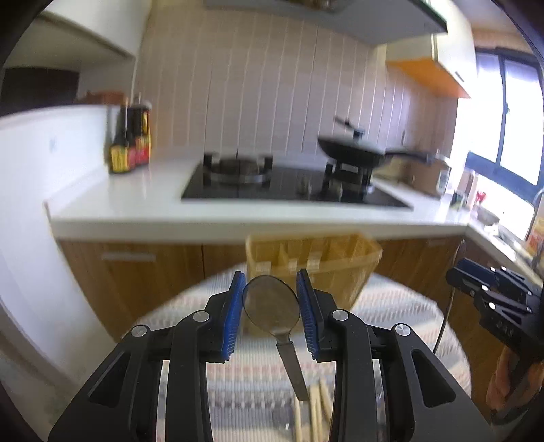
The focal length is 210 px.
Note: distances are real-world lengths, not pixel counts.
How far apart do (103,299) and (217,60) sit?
3.195 ft

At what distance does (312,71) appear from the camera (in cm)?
76.0

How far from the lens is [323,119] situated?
34.99 inches

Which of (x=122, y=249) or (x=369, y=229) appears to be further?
(x=369, y=229)

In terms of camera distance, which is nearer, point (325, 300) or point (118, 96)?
point (325, 300)

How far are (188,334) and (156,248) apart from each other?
377 mm

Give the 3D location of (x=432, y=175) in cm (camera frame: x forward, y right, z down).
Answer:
(85.5, 86.7, -26.9)

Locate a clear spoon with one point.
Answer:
(271, 306)

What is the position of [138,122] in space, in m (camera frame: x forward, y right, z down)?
(0.590, -0.497, -0.383)

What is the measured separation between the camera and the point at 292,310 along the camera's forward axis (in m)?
0.107

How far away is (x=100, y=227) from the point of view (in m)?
0.320

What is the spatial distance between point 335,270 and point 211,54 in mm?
939

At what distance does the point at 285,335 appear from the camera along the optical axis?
0.336 feet

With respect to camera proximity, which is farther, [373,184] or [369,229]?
[373,184]

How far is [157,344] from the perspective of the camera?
0.061 meters

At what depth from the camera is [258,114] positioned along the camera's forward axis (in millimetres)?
822

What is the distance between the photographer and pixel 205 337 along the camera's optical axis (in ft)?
0.225

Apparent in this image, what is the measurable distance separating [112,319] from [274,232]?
587 mm
